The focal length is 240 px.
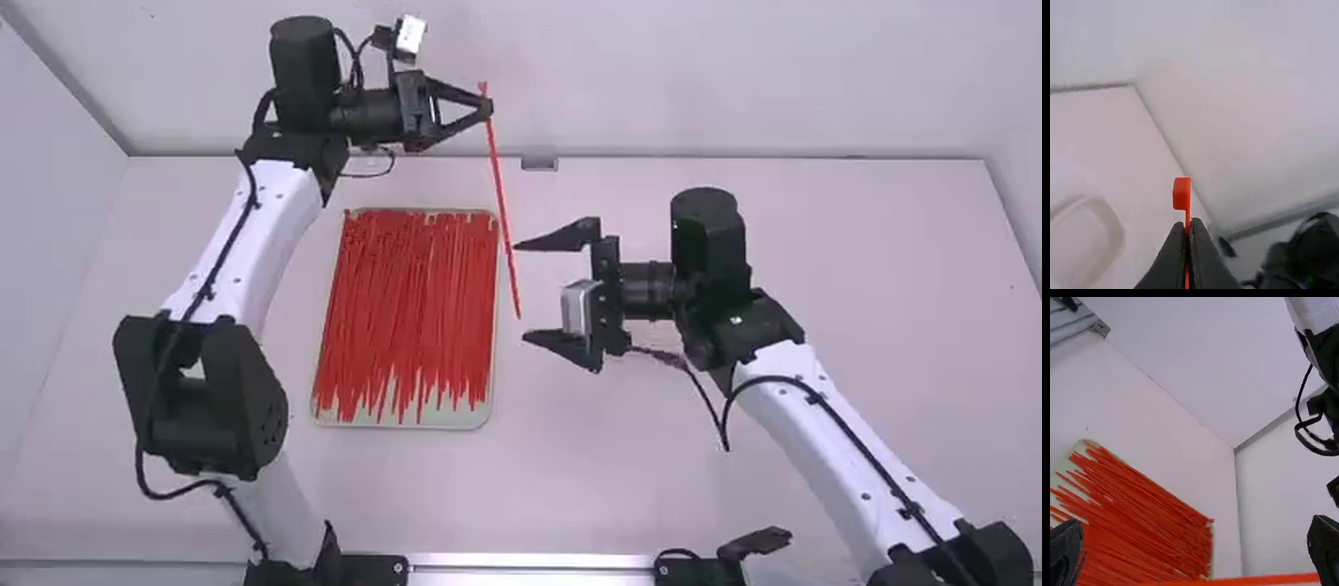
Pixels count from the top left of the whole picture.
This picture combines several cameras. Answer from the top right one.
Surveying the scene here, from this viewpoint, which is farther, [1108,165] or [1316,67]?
[1316,67]

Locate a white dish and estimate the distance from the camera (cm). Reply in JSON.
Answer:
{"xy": [1080, 241], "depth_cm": 45.8}

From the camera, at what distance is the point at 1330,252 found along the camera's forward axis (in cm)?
26.6

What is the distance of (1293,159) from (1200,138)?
377 millimetres

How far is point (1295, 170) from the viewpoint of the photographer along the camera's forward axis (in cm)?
94.2

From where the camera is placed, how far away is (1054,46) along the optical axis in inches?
17.03

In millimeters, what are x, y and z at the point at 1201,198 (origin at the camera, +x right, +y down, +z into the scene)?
(33, 247, 1063)

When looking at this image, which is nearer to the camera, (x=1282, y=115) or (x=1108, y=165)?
(x=1108, y=165)

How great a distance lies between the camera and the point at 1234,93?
915 millimetres

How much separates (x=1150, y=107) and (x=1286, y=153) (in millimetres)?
590

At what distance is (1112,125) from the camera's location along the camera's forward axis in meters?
0.734

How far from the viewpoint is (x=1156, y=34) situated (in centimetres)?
67.2

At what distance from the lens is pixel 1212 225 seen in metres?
1.042

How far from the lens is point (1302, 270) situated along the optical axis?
287mm

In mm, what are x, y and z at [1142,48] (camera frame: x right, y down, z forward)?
(-160, -288, 706)

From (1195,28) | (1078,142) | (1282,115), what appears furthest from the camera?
(1282,115)

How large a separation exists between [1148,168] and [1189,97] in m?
0.342

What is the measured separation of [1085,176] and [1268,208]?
762 millimetres
